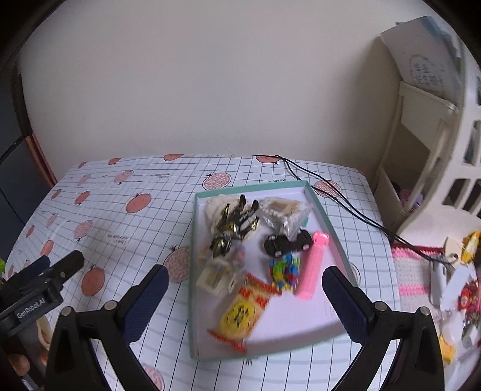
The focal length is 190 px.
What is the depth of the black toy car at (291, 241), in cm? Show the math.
Physical size ≈ 7.4 cm
Edges: (264, 249), (311, 237)
Size in the image = sqrt((311 - 264)^2 + (249 - 237)^2) = 49 px
Distance = focal length * physical size / size in the image = 190 * 7.4 / 49 = 28.7 cm
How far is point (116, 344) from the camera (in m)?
0.04
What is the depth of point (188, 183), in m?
0.42
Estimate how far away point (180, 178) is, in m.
0.44
